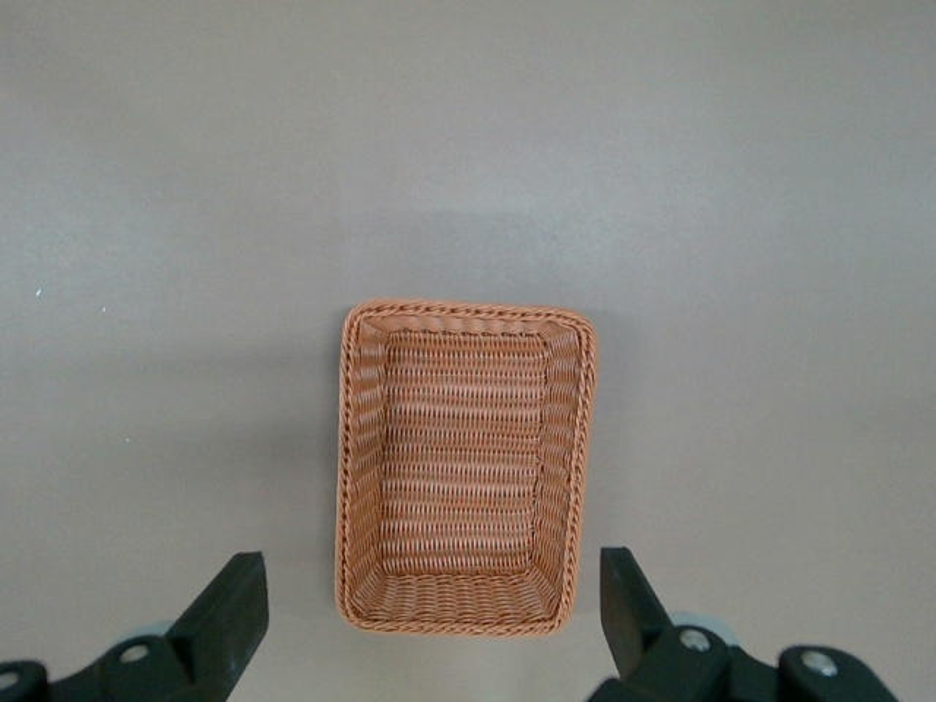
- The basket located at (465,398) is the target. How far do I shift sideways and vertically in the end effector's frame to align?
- Right: 0.9 centimeters / down: 3.9 centimeters.
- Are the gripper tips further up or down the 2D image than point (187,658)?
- Up.
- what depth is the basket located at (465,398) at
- 60.3 centimeters.
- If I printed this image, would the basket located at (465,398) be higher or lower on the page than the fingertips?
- Higher.
